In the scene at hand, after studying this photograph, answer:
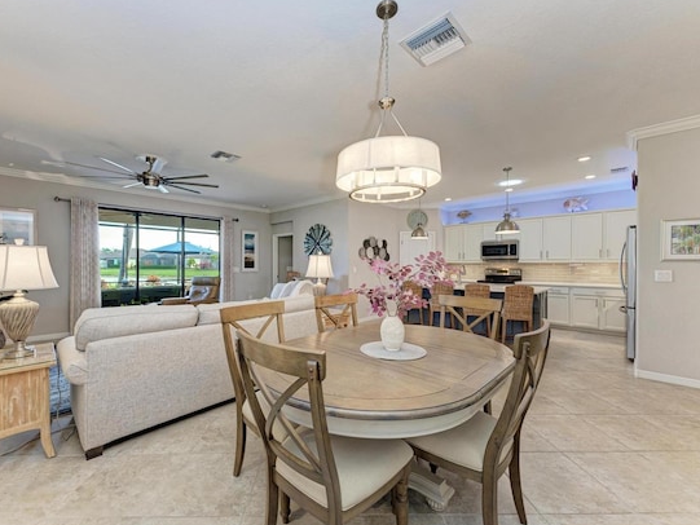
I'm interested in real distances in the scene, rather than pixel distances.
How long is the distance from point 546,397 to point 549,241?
4231 mm

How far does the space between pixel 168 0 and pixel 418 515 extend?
2.90 m

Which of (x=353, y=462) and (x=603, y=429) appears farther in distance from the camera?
(x=603, y=429)

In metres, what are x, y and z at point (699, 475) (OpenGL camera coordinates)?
(2.01, -1.23, -2.02)

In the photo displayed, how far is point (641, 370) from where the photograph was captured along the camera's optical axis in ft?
11.8

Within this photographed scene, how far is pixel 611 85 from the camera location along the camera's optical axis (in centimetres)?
258

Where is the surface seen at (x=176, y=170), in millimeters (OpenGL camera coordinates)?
(-2548, 1353, -4510)

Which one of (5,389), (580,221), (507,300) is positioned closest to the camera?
(5,389)

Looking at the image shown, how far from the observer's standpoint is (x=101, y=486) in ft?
5.53

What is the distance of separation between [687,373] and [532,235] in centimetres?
362

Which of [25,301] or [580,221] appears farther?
[580,221]

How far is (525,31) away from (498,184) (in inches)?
153

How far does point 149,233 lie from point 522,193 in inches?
284

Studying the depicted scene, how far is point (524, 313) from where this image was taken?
4.35m

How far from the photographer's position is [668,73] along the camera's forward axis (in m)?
2.44

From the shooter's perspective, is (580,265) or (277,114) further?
(580,265)

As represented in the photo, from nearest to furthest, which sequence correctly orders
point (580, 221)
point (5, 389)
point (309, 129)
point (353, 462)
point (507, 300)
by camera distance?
point (353, 462) < point (5, 389) < point (309, 129) < point (507, 300) < point (580, 221)

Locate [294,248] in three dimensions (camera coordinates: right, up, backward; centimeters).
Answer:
(-132, 32, -733)

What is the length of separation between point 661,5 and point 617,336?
524cm

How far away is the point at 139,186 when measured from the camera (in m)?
5.50

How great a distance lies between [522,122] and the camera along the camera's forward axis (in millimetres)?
3170

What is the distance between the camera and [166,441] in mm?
2127

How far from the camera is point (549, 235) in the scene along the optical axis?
643 cm
